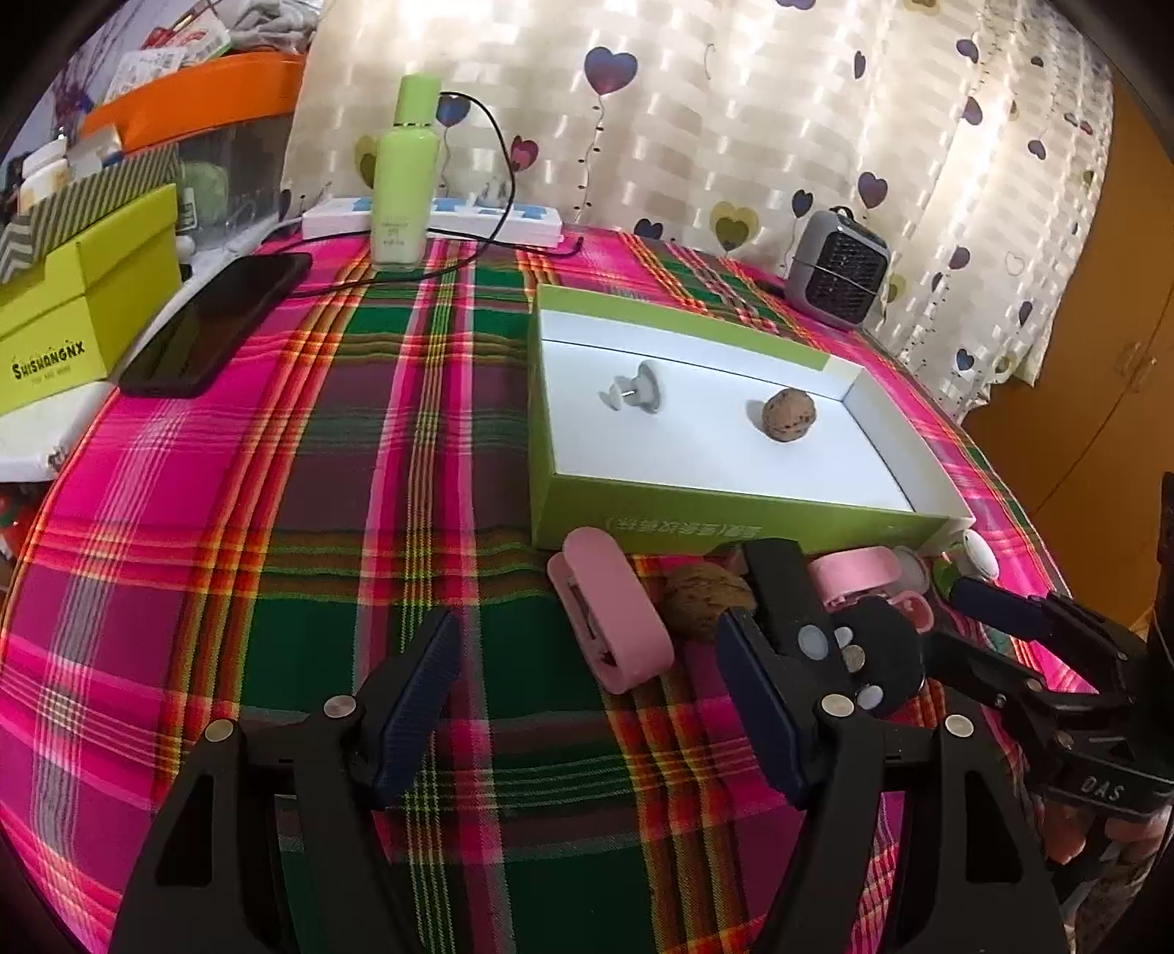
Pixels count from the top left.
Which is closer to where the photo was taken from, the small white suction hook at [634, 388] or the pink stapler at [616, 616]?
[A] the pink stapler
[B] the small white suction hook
A
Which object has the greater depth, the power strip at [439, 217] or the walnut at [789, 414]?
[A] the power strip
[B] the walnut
A
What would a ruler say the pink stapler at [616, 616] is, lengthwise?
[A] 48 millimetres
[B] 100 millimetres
A
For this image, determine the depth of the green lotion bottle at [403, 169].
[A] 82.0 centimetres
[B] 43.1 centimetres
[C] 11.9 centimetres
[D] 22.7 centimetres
D
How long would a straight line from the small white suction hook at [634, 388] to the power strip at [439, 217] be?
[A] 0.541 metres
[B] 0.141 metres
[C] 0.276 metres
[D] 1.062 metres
C
